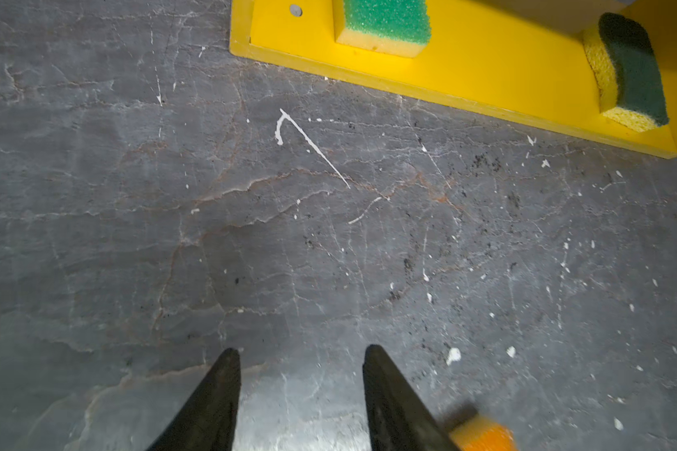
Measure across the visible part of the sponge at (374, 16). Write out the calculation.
Physical size ≈ 7.0 cm
Edges: (334, 16), (427, 16)
Size in pixels = 427 - 334 = 93 px
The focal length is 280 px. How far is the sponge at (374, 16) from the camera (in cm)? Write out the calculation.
Distance from the camera = focal length * physical size / size in pixels = 280 * 7.0 / 93 = 21.1 cm
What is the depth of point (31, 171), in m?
0.14
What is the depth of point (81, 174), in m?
0.15
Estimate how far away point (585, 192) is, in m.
0.27
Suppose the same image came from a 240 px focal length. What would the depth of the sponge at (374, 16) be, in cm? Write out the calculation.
Distance from the camera = focal length * physical size / size in pixels = 240 * 7.0 / 93 = 18.1 cm
